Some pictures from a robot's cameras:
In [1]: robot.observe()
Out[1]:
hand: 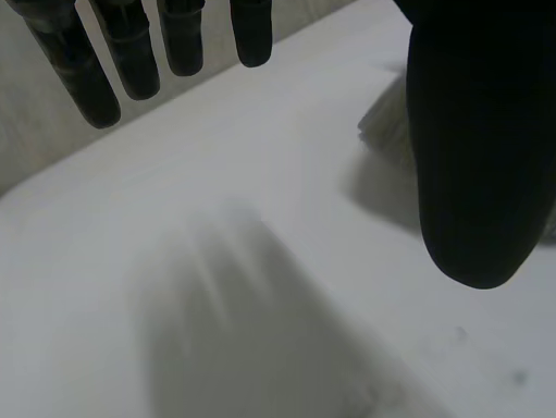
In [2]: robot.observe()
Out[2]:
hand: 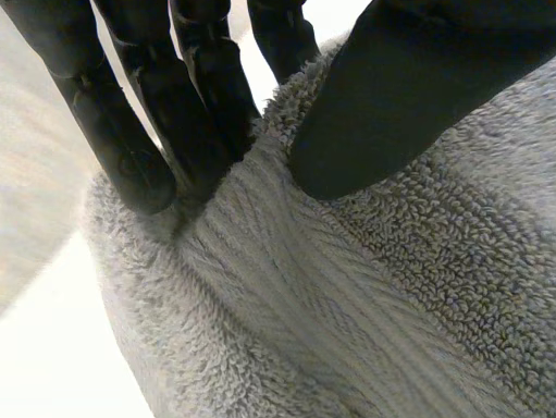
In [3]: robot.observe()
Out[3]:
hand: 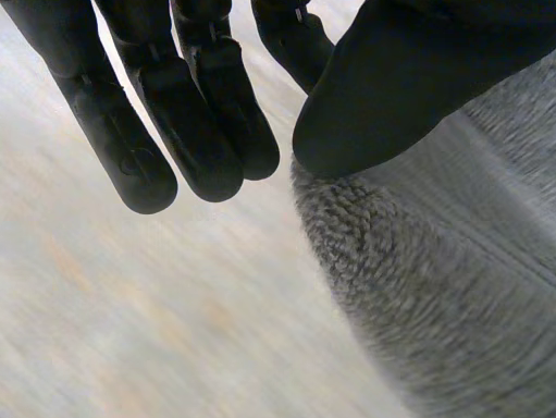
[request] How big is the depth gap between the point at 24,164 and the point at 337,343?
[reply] My estimate is 0.082 metres.
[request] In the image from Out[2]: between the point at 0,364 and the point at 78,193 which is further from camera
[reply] It's the point at 78,193.
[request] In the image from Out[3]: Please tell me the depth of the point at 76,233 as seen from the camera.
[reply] That's 0.556 metres.
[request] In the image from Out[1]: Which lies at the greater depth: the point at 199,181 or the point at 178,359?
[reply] The point at 199,181 is more distant.
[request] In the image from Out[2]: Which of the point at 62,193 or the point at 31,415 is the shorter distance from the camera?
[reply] The point at 31,415 is nearer.
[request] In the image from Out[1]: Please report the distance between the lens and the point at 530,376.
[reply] It's about 0.145 metres away.
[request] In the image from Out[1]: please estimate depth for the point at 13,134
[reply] It's roughly 0.578 metres from the lens.
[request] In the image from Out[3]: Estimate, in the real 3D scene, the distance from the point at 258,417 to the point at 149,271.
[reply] Best guess: 0.218 metres.
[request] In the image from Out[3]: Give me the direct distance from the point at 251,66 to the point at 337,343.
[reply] I'd say 0.400 metres.
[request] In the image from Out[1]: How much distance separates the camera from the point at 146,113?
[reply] It's 0.632 metres away.
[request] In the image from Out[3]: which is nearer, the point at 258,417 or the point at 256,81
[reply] I'd say the point at 258,417.
